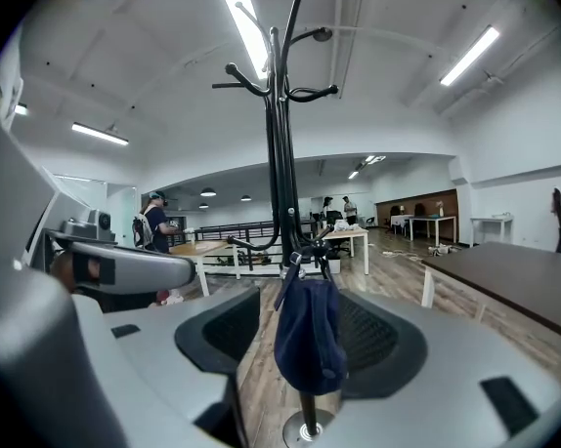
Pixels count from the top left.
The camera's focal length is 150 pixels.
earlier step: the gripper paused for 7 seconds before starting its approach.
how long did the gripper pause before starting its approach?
it paused for 7 seconds.
the depth at the black metal coat stand seen at (280, 167)? A rough figure will do.
27 centimeters
Can you tell me whether the surface at (413, 139) or the surface at (213, 186) is closer to the camera?
the surface at (413, 139)
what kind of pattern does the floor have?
it has a wood-grain plank pattern.
Estimate the distance between the camera and the surface at (329, 213). A rough figure will do.
354 centimeters
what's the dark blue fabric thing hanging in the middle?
it looks like a cap or a small cloth bag hanging by a strap.
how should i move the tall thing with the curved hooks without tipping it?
hold it by the central pole, keep it upright and move it slowly so nothing swings off the hooks.
From this vantage point, how far off is the surface at (198, 148)? A rough figure will do.
276 centimeters
